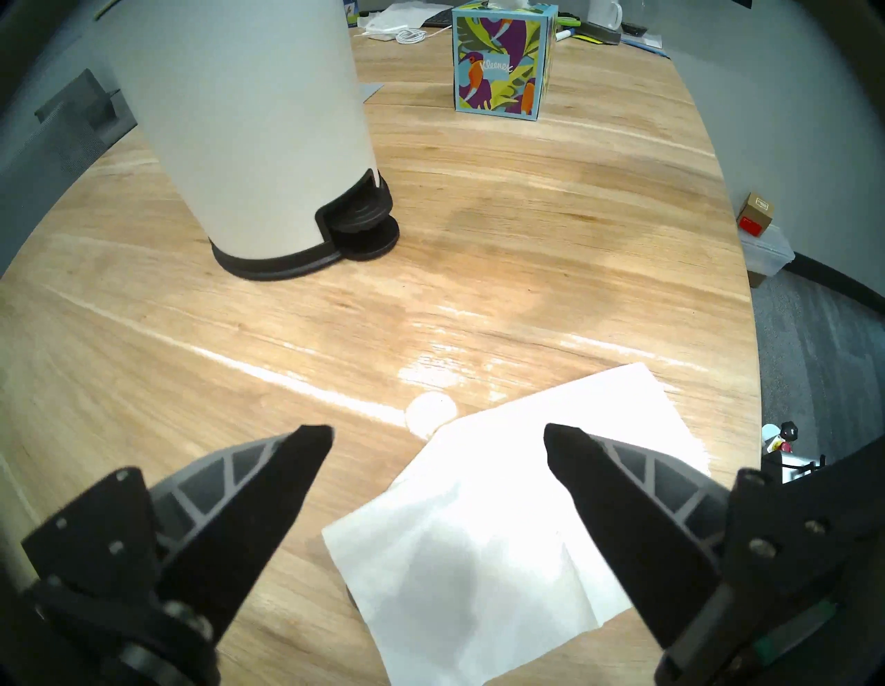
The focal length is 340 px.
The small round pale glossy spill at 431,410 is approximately 3.3 centimetres in width.
